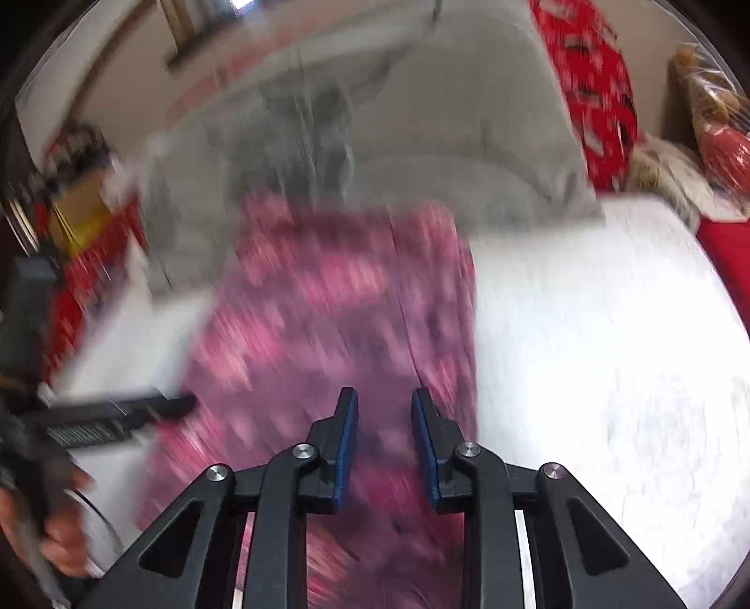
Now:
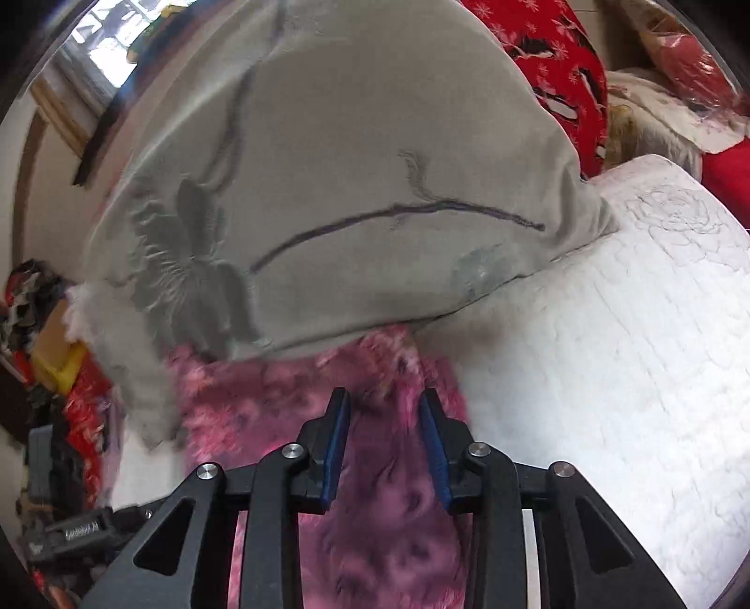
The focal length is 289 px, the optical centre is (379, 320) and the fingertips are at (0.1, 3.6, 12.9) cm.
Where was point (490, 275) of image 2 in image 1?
[508, 213]
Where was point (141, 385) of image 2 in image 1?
[190, 229]
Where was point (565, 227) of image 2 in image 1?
[564, 205]
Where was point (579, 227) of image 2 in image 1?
[574, 210]
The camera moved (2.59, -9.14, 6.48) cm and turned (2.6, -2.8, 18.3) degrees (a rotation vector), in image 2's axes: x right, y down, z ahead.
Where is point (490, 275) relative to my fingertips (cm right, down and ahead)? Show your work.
In image 1: (508, 213)
Lens distortion: too large to triangulate
Depth by eye: about 16.2 cm
Right of the camera: about 6.6 cm
Down from the camera: about -2.7 cm
Offset = (right, down, depth) - fingertips = (6.6, -2.7, 16.2) - (0.1, 3.6, 12.9) = (6.5, -6.3, 3.3) cm
Between the fingers? no
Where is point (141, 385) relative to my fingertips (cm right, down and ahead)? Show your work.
In image 1: (190, 229)
Lens distortion: too large to triangulate
Depth by eye: about 21.6 cm
Right of the camera: about -24.5 cm
Down from the camera: about 6.7 cm
Offset = (right, down, depth) - fingertips = (-24.5, 6.7, 21.6) - (0.1, 3.6, 12.9) = (-24.6, 3.1, 8.7) cm
Between the fingers? no
